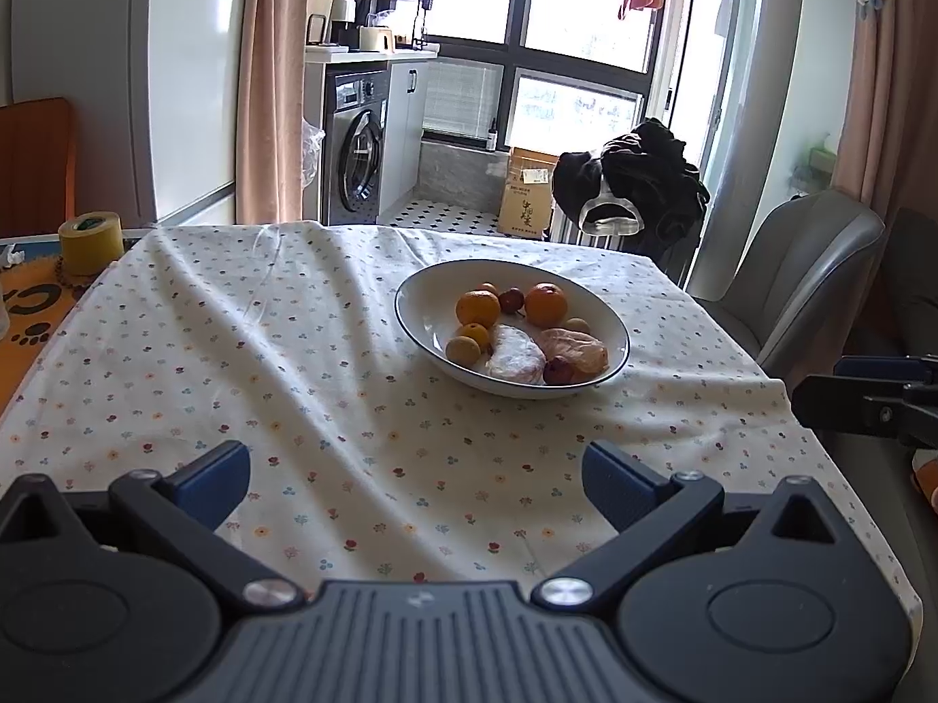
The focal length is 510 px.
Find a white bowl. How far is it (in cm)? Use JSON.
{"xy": [425, 298], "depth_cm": 46.2}
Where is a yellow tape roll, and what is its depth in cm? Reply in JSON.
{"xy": [89, 237], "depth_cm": 47.2}
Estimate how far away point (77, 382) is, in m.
0.336
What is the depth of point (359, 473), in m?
0.306
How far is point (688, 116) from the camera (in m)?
1.818
